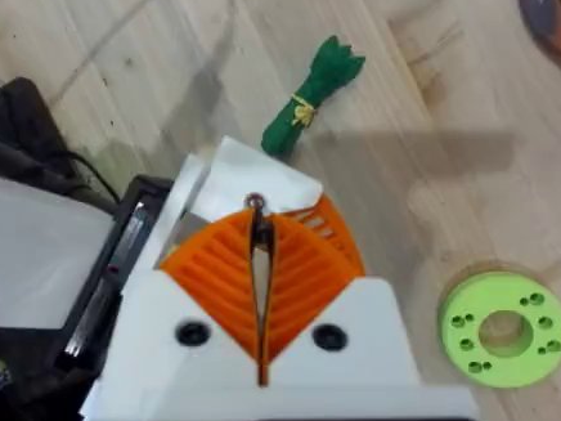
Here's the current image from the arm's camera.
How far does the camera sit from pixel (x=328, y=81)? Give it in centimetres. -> It's 36.2 cm away.
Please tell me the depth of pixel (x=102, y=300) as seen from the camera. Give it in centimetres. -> It's about 21.0 cm away.
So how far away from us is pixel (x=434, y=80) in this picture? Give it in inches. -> Its depth is about 14.5 in.
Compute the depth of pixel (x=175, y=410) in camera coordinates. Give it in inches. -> Approximately 3.7 in.
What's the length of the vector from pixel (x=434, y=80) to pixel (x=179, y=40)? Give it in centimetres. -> Around 20.8 cm.
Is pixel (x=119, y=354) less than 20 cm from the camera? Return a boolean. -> true
